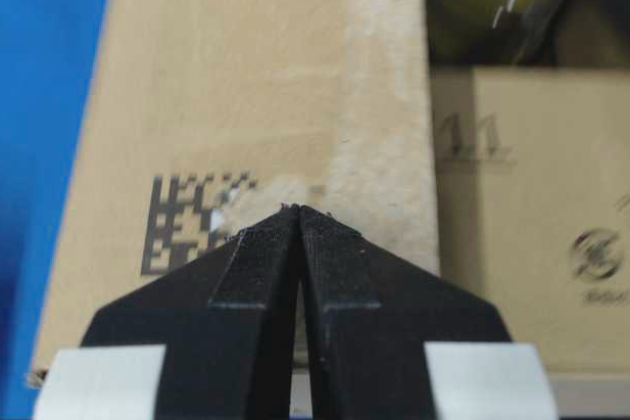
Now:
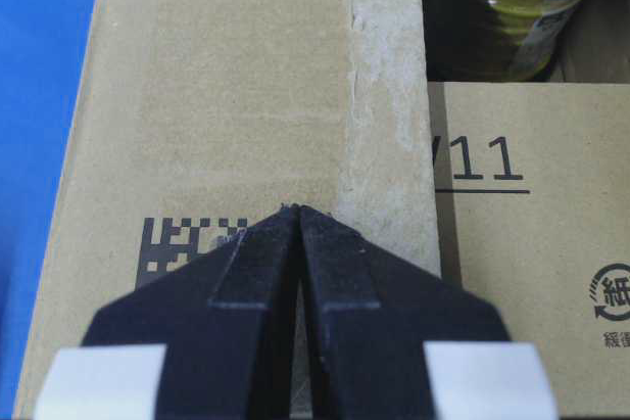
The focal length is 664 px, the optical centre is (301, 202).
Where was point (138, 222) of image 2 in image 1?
[148, 180]
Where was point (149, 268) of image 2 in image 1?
[158, 222]
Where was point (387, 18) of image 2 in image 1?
out of view
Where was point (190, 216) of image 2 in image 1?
[196, 171]
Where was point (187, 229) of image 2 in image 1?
[193, 184]
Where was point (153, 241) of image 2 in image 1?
[162, 198]
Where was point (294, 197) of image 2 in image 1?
[293, 150]
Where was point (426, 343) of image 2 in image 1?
on the gripper
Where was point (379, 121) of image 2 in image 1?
[375, 74]
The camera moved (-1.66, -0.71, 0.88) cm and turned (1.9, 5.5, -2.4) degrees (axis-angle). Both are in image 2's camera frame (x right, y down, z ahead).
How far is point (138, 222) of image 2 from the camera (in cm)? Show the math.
In image 1: (148, 180)
Lens distortion: small
With the camera's turn undone = (148, 180) rotated by (-1.9, -5.5, 2.4) degrees = (80, 194)
Shift in x = 80 - 138 = -58 px
Pixels from centre = 80 - 301 = -221 px
Depth = (focal length * move right - pixels from centre * move ahead) / shift = (664 * (-1.66) - (-221) * 0.88) / (-58) = (-1102.24 - (-194.48)) / (-58) = -907.76 / (-58) = 15.7 cm
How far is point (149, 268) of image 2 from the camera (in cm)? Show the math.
In image 1: (158, 222)
Lens distortion: small
With the camera's turn undone = (158, 222) rotated by (-1.9, -5.5, 2.4) degrees = (88, 237)
Shift in x = 88 - 149 = -61 px
Pixels from centre = 88 - 301 = -213 px
Depth = (focal length * move right - pixels from centre * move ahead) / shift = (664 * (-1.66) - (-213) * 0.88) / (-61) = (-1102.24 - (-187.44)) / (-61) = -914.8 / (-61) = 15.0 cm
